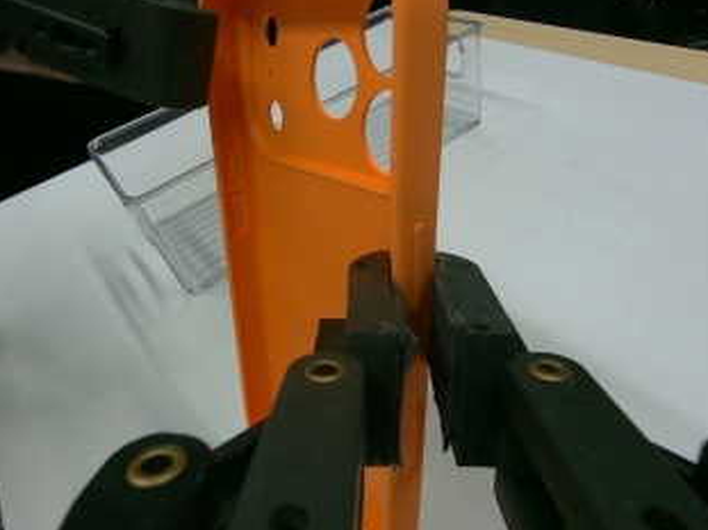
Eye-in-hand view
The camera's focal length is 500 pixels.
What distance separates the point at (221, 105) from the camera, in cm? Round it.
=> approximately 11 centimeters
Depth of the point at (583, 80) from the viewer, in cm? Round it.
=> approximately 39 centimeters
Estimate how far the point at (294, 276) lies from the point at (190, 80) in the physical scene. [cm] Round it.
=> approximately 5 centimeters
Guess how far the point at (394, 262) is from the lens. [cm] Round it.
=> approximately 8 centimeters
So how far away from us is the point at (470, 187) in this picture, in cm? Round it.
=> approximately 32 centimeters
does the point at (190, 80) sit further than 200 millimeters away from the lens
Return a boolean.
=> false
